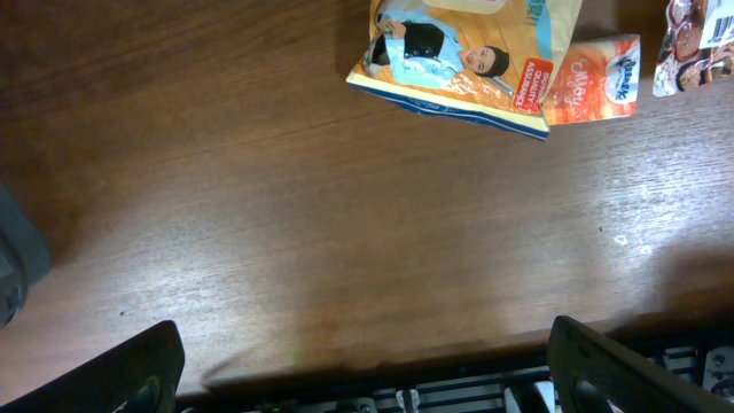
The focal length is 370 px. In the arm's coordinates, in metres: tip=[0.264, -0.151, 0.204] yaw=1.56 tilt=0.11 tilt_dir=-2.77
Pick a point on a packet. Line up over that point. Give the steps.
Packet: at (460, 57)
Spot straight below the gripper: (378, 154)
Offset right in the picture ≈ 0.048 m
Offset up in the picture ≈ 0.072 m
Picture right, in the arm's axes = (cos(yaw), sin(yaw)) = (cos(1.56), sin(1.56)) = (0.011, 1.000)
Picture up, in the arm's axes = (-sin(yaw), cos(yaw)) = (-1.000, 0.011)
Move = offset right × picture right + offset up × picture up = 0.048 × (0.011, 1.000) + 0.072 × (-1.000, 0.011) = (-0.071, 0.049) m
New position = tip + move = (0.264, -0.151) + (-0.071, 0.049) = (0.193, -0.102) m
Distance to move = √((-0.071)² + 0.049²) = 0.086 m
Lined up already (within 0.02 m)? 0.086 ≥ 0.02, so no
